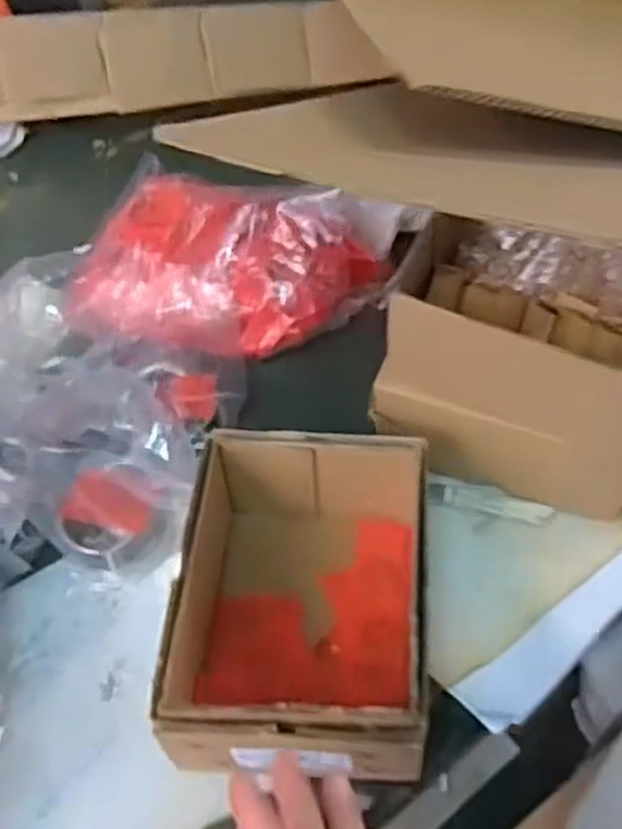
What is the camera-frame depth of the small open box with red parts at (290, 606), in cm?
56.3
